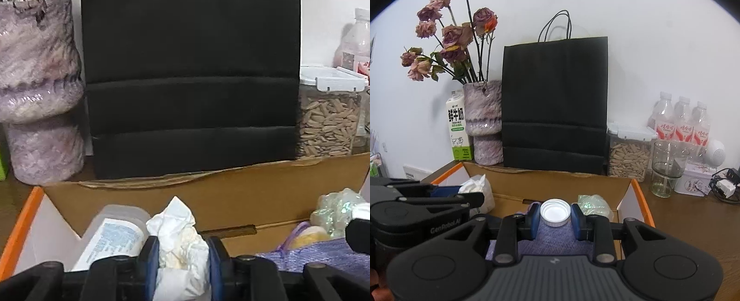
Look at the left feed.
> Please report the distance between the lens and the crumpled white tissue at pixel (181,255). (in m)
0.14 m
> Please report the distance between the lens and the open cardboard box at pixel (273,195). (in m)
0.29 m
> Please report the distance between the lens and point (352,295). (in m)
0.08 m
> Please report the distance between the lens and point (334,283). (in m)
0.08 m
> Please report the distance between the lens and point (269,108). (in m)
0.38 m
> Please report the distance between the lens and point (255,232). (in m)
0.29 m
